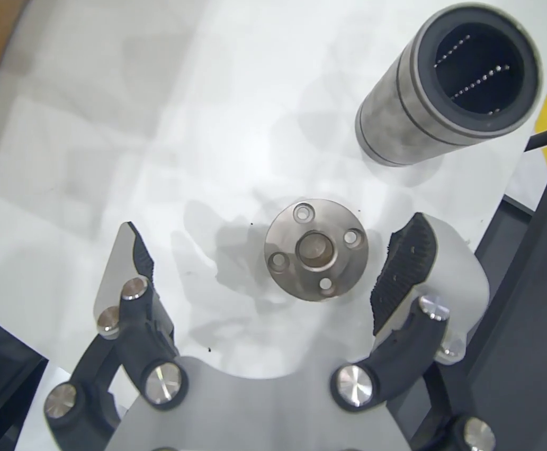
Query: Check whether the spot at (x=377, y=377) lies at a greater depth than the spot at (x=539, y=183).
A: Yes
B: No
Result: B
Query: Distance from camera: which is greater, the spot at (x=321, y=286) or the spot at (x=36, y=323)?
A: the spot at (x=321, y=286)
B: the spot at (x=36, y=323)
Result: B
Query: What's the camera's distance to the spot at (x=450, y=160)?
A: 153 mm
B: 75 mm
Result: A
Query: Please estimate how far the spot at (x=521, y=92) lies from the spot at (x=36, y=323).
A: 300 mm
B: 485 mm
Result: A
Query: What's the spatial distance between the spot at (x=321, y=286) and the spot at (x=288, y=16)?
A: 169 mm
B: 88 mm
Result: A
